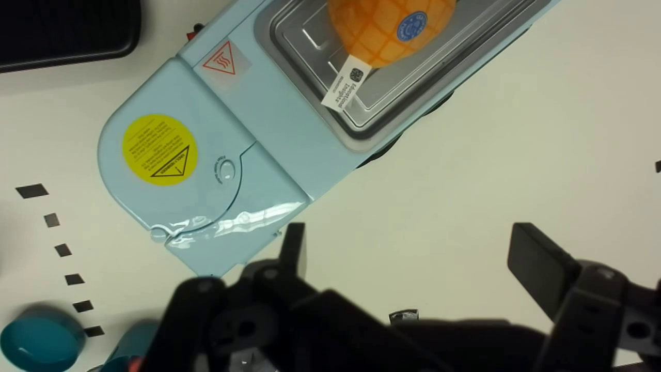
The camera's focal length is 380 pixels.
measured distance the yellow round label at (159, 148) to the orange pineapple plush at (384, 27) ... 0.22 m
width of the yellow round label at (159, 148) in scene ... 0.06 m
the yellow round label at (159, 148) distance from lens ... 0.33 m
